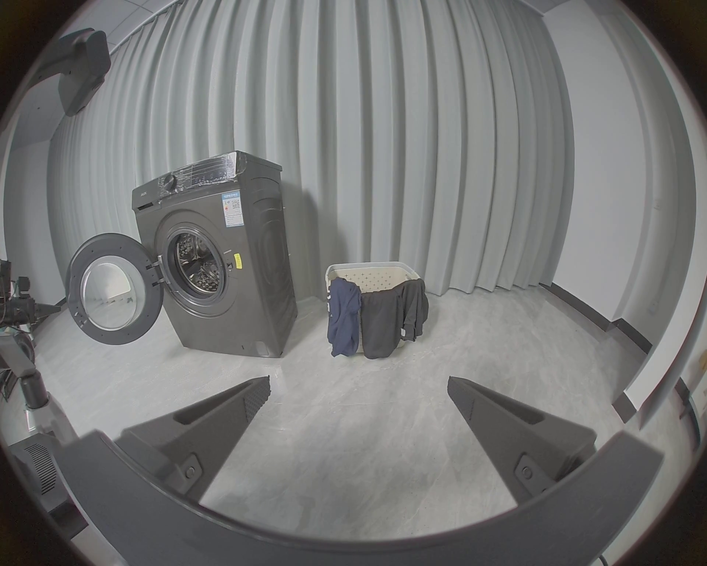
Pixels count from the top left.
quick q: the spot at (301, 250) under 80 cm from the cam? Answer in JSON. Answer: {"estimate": false}
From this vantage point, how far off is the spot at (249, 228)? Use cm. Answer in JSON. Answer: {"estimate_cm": 57.5}
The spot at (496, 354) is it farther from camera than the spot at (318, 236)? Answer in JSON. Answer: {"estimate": false}
